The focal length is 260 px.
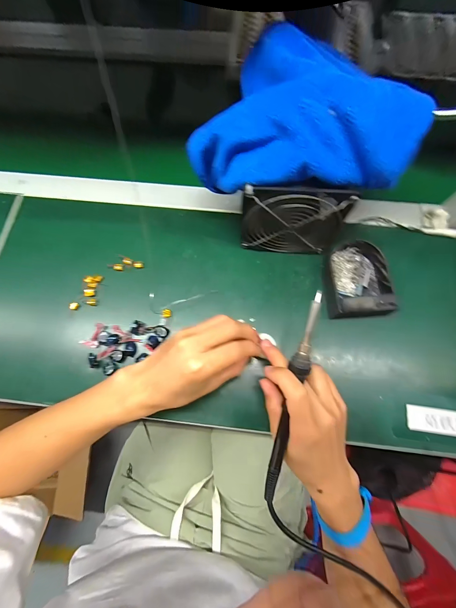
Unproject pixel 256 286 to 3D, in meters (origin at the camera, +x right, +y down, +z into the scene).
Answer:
(0.040, -0.024, 0.356)

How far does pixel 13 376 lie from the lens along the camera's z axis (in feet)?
1.34

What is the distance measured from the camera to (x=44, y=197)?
1.379 feet

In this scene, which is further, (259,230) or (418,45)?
(418,45)

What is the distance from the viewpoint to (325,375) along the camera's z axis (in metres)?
0.27

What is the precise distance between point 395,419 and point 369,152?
290mm

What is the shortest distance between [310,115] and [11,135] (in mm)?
995

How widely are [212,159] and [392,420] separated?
1.197ft

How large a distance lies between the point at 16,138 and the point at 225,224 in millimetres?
871

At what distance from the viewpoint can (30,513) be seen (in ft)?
0.86

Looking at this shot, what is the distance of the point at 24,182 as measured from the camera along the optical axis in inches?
16.09

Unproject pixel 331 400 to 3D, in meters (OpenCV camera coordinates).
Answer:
(0.105, 0.098, 0.258)

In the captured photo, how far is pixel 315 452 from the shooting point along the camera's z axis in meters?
0.24

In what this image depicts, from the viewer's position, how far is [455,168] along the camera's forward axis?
1.441 ft

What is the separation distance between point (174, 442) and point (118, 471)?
16.6 cm

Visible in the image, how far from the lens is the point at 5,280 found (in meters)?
0.39

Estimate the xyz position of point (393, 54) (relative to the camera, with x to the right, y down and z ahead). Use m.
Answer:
(0.306, -0.462, 0.472)

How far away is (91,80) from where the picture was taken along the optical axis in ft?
2.76

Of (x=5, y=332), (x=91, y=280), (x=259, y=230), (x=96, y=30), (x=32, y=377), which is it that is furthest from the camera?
(x=96, y=30)

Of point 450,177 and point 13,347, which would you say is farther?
point 450,177

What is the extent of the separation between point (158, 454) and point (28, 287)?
1.224 feet

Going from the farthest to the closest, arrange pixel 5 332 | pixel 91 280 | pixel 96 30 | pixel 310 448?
1. pixel 96 30
2. pixel 5 332
3. pixel 91 280
4. pixel 310 448

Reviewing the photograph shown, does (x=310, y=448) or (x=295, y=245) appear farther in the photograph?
(x=295, y=245)
